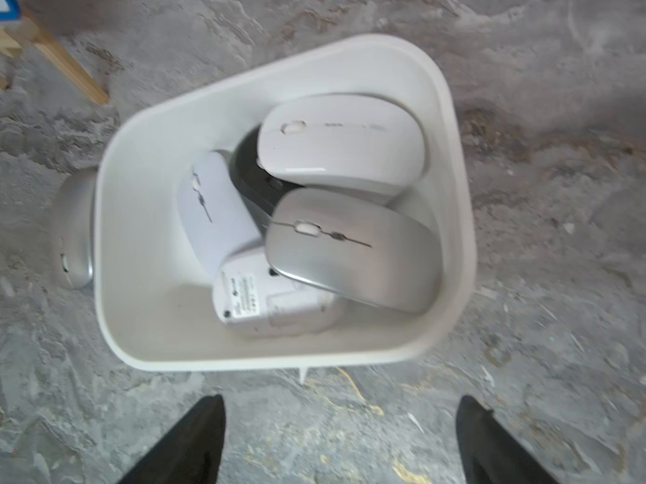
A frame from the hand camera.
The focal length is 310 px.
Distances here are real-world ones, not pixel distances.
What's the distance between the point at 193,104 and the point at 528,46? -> Around 239 millimetres, point to point.
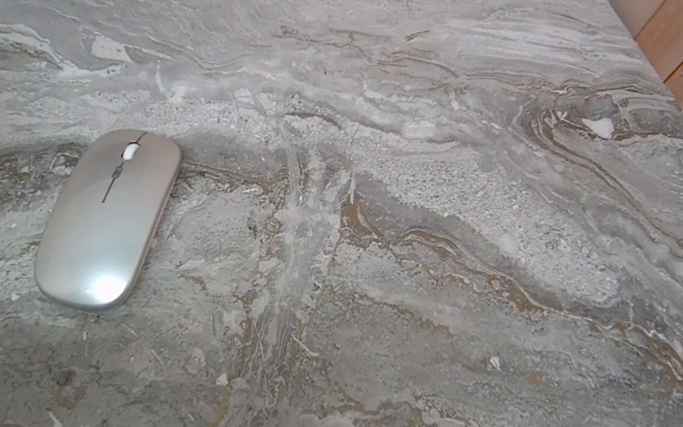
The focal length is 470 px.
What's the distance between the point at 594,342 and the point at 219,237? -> Around 221 millimetres, point to point.
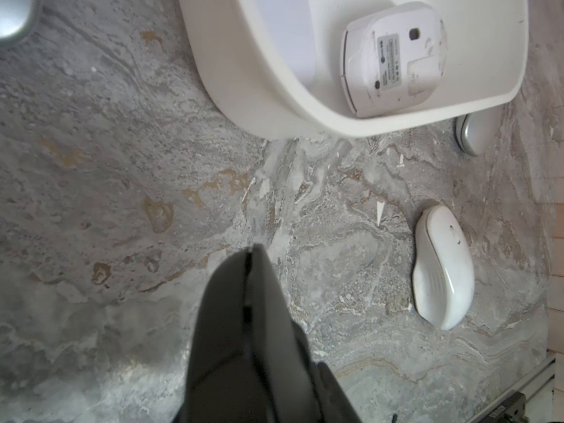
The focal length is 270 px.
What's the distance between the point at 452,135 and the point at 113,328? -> Around 324 millimetres, point to point.
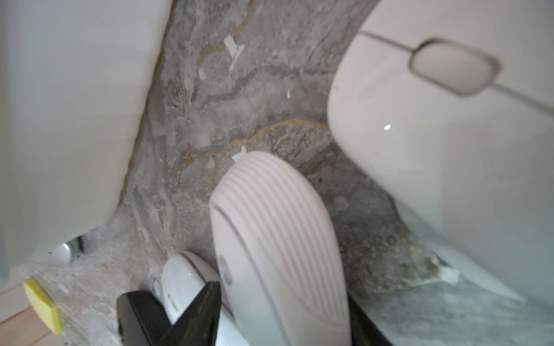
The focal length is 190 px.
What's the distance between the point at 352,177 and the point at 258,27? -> Around 66 millimetres, point to point.
